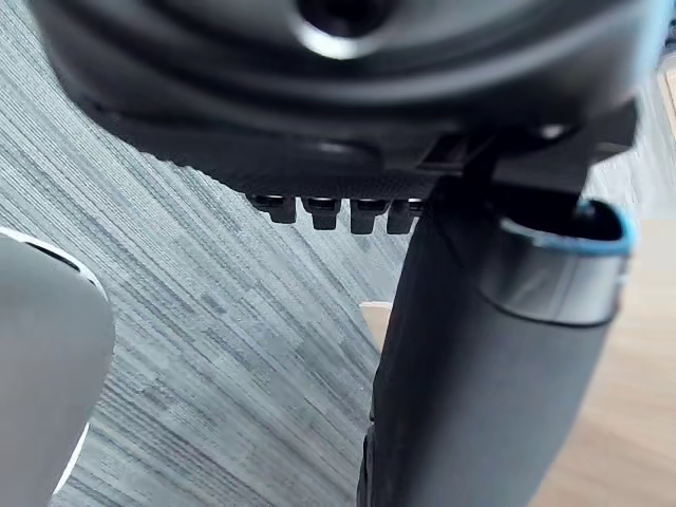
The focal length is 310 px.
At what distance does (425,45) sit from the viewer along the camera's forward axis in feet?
0.122

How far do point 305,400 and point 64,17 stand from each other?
0.696m

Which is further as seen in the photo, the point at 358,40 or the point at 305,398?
the point at 305,398

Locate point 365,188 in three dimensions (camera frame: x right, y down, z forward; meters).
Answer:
(0.003, -0.017, 0.065)

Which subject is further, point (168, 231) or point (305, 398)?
point (305, 398)

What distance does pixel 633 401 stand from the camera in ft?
1.073

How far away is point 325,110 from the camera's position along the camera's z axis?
0.043m

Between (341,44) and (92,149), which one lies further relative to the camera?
(92,149)

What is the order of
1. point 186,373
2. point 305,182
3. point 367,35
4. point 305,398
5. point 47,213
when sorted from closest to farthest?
point 367,35 → point 305,182 → point 47,213 → point 186,373 → point 305,398

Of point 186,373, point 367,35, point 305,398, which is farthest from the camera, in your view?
point 305,398

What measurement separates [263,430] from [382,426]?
0.640m

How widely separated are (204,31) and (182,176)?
23.44 inches

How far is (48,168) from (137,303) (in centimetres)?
23.1

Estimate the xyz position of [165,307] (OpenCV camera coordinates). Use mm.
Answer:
(-311, 63, 528)

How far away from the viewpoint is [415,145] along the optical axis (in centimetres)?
4.8

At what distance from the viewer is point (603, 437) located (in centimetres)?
37.9

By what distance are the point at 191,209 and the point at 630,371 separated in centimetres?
64.4

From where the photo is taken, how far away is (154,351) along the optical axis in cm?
51.9

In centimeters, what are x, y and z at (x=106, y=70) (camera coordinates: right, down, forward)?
(-3.2, -2.6, 4.1)

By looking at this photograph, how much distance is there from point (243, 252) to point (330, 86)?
1.951ft

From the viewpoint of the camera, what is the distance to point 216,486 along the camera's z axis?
562 mm

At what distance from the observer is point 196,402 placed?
550 millimetres

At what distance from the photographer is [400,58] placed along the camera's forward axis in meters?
0.039
